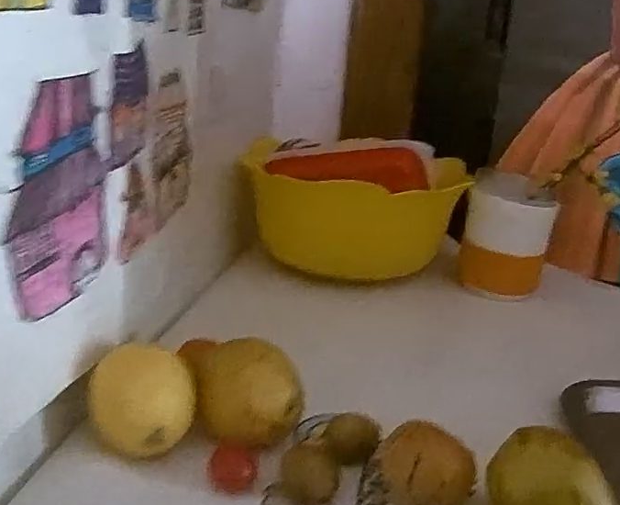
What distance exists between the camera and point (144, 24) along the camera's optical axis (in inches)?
14.48

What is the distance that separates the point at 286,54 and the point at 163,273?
36.1 cm

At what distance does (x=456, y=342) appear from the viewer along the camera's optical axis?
50.7cm

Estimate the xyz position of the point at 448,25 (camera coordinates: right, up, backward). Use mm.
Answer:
(183, 321, -895)

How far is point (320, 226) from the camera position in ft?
1.834

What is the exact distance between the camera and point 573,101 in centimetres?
91.5

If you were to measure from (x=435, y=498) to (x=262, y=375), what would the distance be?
4.15 inches

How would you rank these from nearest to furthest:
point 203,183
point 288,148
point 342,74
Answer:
point 203,183
point 288,148
point 342,74

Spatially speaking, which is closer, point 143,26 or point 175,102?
point 143,26

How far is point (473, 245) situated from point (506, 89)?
406mm

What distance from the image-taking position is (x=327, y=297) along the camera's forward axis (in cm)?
57.2

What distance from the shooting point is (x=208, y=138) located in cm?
53.7

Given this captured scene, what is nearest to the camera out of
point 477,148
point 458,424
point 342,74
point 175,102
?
point 458,424

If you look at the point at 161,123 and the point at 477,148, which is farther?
the point at 477,148

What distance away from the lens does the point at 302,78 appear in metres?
0.736

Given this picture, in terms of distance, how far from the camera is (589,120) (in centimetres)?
92.1

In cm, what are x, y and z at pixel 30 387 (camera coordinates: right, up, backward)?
(-13.0, -5.7, -29.2)

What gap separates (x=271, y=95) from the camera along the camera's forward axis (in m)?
0.711

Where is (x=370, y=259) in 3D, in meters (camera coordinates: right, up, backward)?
(0.051, -0.005, -0.573)

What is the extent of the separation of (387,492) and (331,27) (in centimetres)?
53.9

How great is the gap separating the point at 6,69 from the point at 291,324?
31.2 centimetres

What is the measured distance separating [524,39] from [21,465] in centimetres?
83.9
